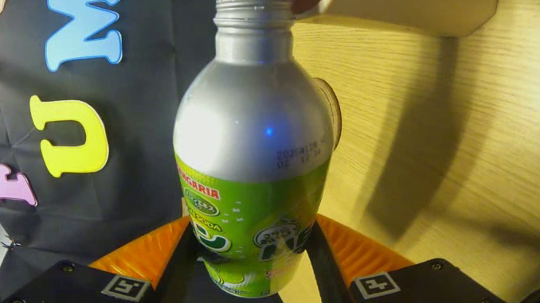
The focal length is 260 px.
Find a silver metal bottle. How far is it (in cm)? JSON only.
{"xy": [253, 122], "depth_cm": 7.8}
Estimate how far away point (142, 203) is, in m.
0.804
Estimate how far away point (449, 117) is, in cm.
13.1
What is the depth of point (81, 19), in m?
0.612
